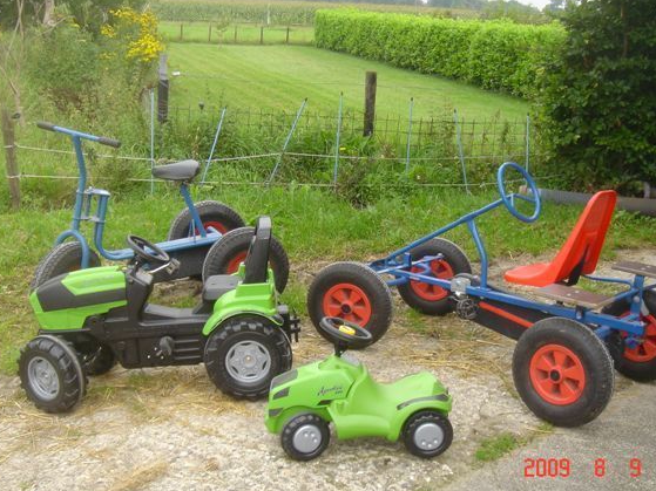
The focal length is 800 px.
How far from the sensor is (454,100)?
1904cm

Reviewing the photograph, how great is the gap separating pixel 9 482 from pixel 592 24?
24.6ft

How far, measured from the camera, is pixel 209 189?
8.47m

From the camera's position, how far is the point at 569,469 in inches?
152

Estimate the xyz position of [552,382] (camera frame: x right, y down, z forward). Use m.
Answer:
(1.21, 0.74, 4.29)

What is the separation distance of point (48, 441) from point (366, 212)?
14.8 feet

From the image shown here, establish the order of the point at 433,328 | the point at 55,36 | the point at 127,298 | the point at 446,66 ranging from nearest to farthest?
the point at 127,298
the point at 433,328
the point at 55,36
the point at 446,66

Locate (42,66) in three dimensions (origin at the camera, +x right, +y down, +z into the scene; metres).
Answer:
(-4.36, -2.75, 12.27)

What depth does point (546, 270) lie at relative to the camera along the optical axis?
4.77 meters

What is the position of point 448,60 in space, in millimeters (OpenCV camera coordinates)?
(3633, -5573, 23931)

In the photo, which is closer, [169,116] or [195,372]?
[195,372]

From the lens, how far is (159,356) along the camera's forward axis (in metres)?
4.52

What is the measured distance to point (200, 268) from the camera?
6.01m

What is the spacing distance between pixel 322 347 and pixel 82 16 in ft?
43.5

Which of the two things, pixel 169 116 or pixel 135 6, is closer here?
pixel 169 116

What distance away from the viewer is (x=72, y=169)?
28.8ft

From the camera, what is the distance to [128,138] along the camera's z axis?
939cm

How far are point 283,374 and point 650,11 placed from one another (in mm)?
6621

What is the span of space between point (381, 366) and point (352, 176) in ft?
12.8

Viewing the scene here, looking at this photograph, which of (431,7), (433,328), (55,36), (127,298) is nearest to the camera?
(127,298)

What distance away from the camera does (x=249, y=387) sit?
442cm

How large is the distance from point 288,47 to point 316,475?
108 ft

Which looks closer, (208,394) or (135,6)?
(208,394)
